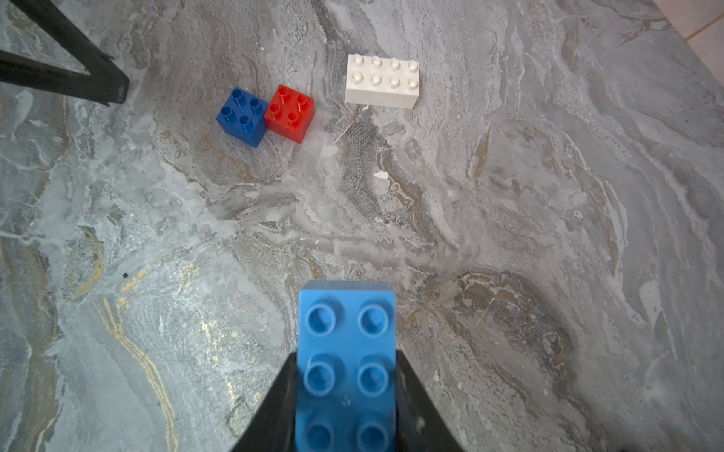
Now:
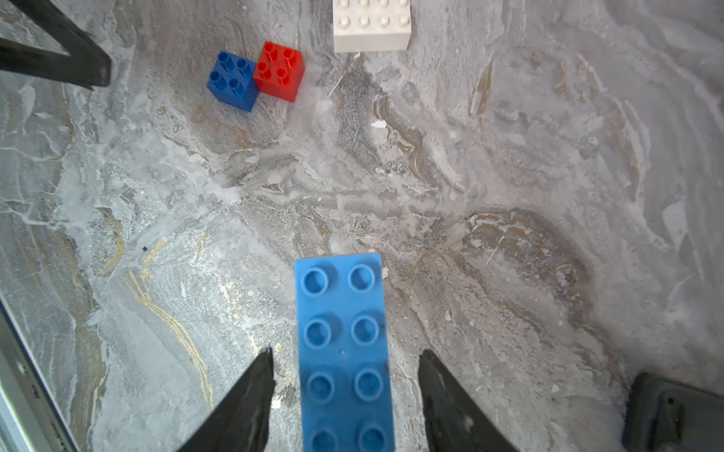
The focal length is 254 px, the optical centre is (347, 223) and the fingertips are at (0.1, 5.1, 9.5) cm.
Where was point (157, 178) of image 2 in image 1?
[150, 202]
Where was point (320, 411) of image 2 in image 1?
out of view
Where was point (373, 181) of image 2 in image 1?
[371, 230]
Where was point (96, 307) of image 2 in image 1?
[59, 336]
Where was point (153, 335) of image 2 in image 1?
[119, 373]
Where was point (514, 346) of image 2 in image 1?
[500, 414]
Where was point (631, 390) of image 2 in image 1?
out of view
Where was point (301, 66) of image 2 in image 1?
[312, 111]
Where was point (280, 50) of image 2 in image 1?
[294, 95]
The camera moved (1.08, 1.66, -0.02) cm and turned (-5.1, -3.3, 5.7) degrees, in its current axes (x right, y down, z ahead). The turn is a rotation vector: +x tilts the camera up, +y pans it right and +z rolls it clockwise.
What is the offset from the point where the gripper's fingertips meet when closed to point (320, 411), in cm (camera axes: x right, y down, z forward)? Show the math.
In image 1: out of view, so can't triangulate
Estimated depth ≈ 8.2 cm
Right of the camera ≈ -0.9 cm
Down from the camera ≈ 5.7 cm
From the fingertips = (right, down, depth) - fingertips = (-0.9, 5.7, 8.2) - (0.1, 5.1, 9.5) = (-1.0, 0.6, -1.3) cm
If I closed now, would that point be between the fingertips? yes
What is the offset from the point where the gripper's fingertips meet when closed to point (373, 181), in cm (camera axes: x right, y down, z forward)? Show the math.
In image 1: (371, 230)
Lens distortion: small, but non-square pixels can throw off triangulation
Estimated depth ≈ 21.4 cm
Right of the camera ≈ 2.1 cm
Down from the camera ≈ -3.3 cm
From the fingertips = (right, down, depth) - fingertips = (2.1, -3.3, 21.4) - (0.1, 5.1, 9.5) = (2.0, -8.4, 11.9) cm
If I closed now, would that point be between the fingertips? no
